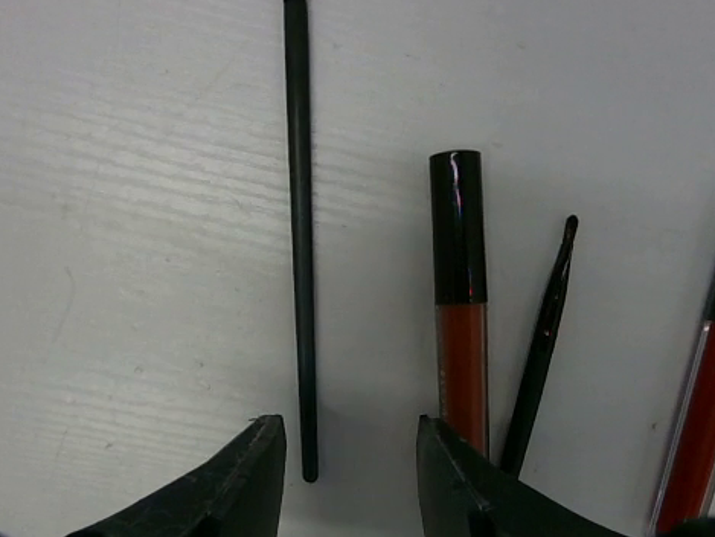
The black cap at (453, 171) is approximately 12 mm in width.
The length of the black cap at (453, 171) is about 37 mm.
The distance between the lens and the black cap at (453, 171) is 149 mm.
